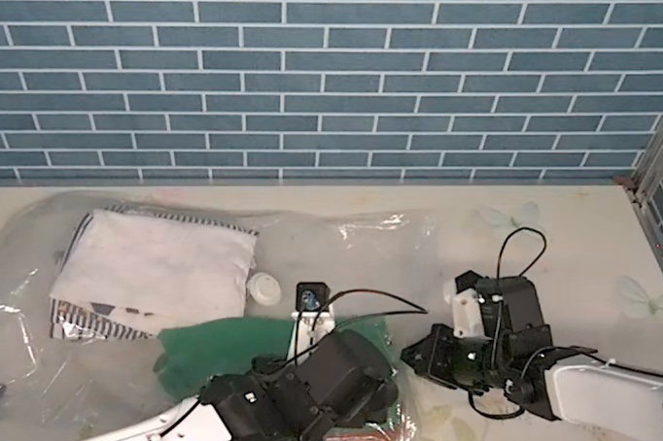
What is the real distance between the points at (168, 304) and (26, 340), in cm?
18.9
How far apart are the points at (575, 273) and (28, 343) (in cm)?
81.1
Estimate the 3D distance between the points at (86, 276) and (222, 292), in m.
0.192
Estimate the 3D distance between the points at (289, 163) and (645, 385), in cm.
75.7
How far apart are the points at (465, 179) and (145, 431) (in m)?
0.910
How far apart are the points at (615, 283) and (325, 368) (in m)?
0.704
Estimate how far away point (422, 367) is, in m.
0.852
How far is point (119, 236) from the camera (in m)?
1.049
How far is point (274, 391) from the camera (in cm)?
61.3
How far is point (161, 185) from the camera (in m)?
1.258
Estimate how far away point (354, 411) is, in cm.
61.9
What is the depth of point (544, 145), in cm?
121.5
